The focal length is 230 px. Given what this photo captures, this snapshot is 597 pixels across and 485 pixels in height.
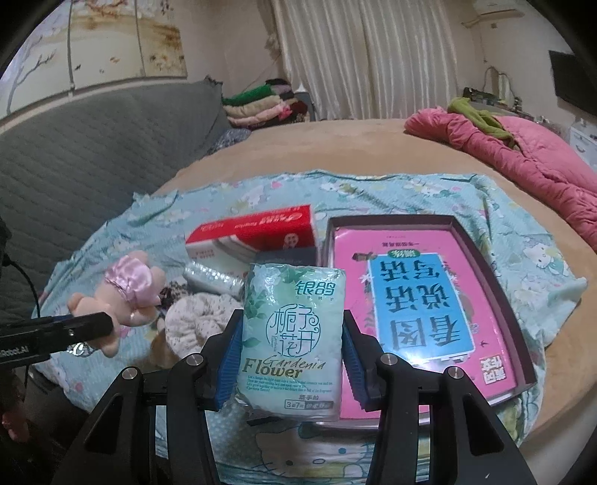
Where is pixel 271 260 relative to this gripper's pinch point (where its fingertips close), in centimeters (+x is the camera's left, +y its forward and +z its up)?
(2.6, 12.7, 3.1)

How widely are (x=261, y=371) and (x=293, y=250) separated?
0.178 m

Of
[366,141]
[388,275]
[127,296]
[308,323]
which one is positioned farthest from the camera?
[366,141]

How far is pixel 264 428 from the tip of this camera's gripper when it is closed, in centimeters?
12.7

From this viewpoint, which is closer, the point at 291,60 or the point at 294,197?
the point at 294,197

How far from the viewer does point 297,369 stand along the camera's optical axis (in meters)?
0.092

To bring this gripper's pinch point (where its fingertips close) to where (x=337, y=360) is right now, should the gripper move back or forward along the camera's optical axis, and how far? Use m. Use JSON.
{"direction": "back", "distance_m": 0.035}

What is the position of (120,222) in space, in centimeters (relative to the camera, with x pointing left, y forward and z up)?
(55.3, 57.3, 10.3)

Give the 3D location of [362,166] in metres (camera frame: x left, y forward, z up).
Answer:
(-0.200, 0.627, 0.262)

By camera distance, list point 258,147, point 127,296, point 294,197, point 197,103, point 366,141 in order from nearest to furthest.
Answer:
1. point 127,296
2. point 294,197
3. point 366,141
4. point 258,147
5. point 197,103

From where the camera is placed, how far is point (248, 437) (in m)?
0.159

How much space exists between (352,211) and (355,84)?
8.476ft

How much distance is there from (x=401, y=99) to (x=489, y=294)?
291.7cm

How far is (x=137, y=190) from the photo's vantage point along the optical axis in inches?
29.89

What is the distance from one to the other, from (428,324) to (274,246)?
20.2 centimetres

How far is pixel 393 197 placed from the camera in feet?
1.514

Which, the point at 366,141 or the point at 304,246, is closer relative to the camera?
the point at 304,246

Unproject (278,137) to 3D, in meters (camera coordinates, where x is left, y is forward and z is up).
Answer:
(0.096, 1.216, 0.689)

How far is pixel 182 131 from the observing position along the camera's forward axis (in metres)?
1.068

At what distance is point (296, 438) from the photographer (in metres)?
0.153

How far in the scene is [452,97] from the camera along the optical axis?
190.9 cm

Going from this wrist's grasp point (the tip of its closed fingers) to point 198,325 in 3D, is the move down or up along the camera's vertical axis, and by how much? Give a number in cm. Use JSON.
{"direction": "down", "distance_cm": 2.7}

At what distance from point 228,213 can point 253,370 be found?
0.468 metres

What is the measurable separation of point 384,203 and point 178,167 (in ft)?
3.412

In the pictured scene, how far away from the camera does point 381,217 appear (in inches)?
13.73

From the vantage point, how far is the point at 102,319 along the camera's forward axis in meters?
0.122

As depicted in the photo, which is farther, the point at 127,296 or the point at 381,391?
the point at 127,296
